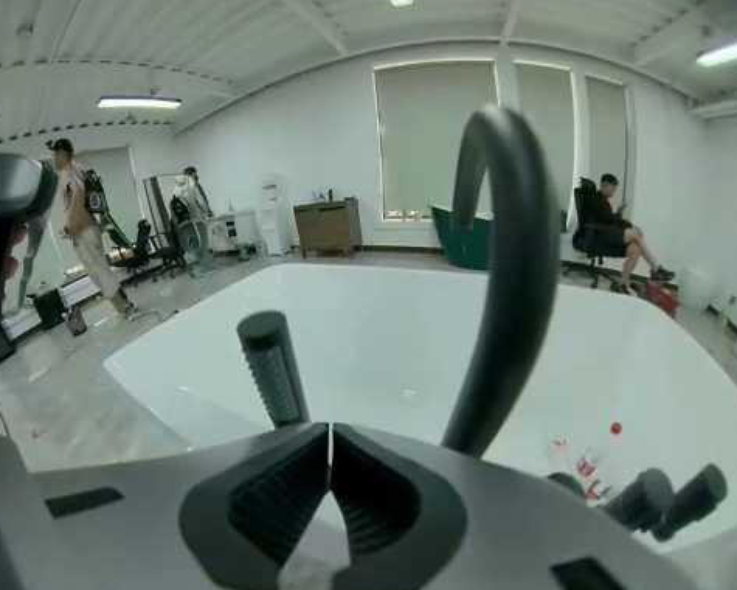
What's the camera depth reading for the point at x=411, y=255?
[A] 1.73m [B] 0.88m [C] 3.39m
[C]
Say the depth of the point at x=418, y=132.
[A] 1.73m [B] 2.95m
[B]
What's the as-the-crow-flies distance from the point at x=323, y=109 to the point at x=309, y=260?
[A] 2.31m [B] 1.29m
[A]
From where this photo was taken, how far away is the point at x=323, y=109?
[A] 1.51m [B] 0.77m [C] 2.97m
[C]
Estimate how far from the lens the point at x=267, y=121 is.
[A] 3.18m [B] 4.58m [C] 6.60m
[A]
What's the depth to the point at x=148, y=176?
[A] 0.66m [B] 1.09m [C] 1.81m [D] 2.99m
[D]
